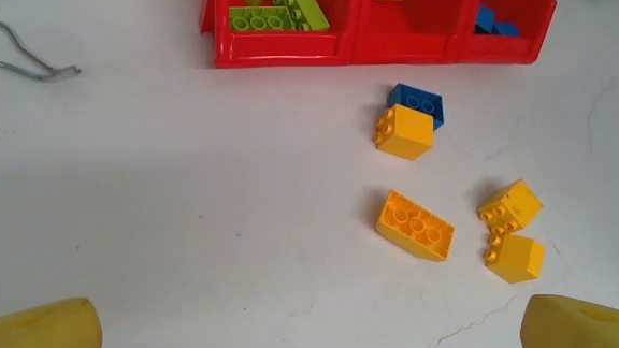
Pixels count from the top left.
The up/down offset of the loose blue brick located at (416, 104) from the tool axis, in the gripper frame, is 0.05 meters down.
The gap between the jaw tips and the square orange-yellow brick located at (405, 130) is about 0.29 meters.
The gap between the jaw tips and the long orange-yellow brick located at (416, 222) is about 0.26 meters.
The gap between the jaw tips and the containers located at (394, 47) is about 0.33 meters.
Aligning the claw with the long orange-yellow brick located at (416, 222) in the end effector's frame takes 0.09 meters right and 0.12 meters down.
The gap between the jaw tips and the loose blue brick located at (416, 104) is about 0.33 meters.
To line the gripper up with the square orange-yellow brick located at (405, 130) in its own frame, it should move 0.08 meters right and 0.06 meters down.
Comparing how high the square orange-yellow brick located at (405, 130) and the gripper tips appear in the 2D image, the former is higher.
